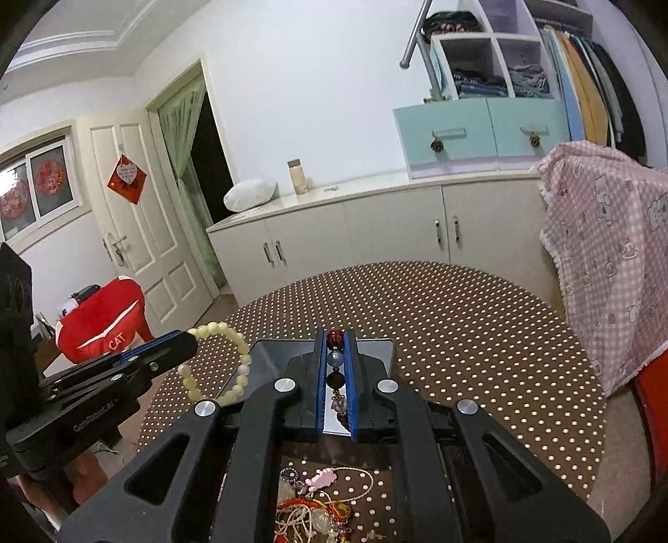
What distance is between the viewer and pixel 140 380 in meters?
0.091

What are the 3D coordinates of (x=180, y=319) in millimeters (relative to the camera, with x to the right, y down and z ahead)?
(-1243, 382, 1802)

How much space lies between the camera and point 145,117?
1.481m

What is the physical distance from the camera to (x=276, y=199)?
58.84 inches

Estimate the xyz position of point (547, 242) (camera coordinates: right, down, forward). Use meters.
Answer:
(0.791, -0.113, 0.709)

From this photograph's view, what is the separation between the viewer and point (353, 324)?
34.7cm

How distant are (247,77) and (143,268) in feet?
4.899

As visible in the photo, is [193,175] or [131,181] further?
[193,175]

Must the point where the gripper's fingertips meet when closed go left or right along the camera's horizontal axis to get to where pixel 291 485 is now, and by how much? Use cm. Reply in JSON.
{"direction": "left", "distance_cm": 3.6}

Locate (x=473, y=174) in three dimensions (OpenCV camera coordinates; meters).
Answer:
(0.503, -0.354, 0.785)

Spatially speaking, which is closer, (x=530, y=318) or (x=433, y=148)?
(x=530, y=318)

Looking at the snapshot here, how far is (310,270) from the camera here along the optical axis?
45.40 inches

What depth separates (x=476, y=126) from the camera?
736mm

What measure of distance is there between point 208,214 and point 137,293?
1.764 m

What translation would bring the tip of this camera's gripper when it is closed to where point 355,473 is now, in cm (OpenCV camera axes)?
(1.7, 12.5, 3.2)

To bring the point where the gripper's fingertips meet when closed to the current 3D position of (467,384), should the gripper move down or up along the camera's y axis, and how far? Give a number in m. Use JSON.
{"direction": "down", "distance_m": 0.071}

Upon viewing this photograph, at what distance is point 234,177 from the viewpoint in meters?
1.583

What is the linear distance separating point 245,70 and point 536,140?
63.75 inches

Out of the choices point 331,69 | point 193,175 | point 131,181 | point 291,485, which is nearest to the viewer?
point 291,485

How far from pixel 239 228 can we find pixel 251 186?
348 mm

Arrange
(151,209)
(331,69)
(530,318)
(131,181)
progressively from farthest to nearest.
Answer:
(151,209)
(131,181)
(331,69)
(530,318)

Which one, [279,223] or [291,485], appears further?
[279,223]

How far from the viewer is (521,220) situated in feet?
2.463

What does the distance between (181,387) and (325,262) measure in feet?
2.804

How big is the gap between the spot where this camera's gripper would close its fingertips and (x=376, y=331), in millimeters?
205

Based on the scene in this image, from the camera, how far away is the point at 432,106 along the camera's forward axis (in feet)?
2.470

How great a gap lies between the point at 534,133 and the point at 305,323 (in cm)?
103.8
